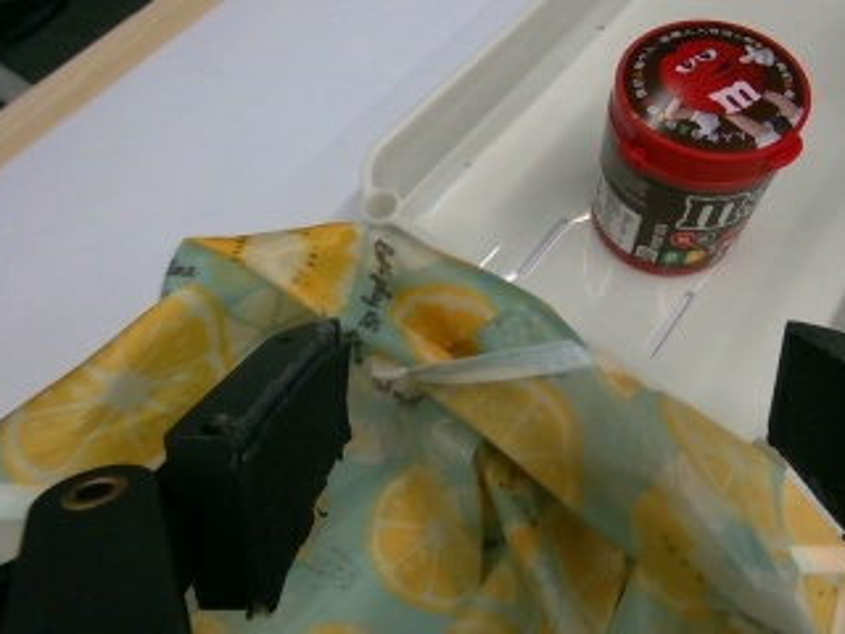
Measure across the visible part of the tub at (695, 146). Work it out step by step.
Actual size ≈ 5.9 cm
Edge pixels: (606, 131), (782, 166)
Apparent size = √((782 − 606)² + (166 − 131)²) = 179 px
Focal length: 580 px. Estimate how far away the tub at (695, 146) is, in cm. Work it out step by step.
Depth = focal length × actual size / apparent size = 580 × 5.9 / 179 = 19.1 cm
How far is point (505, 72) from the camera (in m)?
0.280
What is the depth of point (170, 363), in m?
0.137
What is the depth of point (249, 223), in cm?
27.3
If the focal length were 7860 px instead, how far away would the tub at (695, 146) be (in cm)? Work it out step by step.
Depth = focal length × actual size / apparent size = 7860 × 5.9 / 179 = 259.1 cm
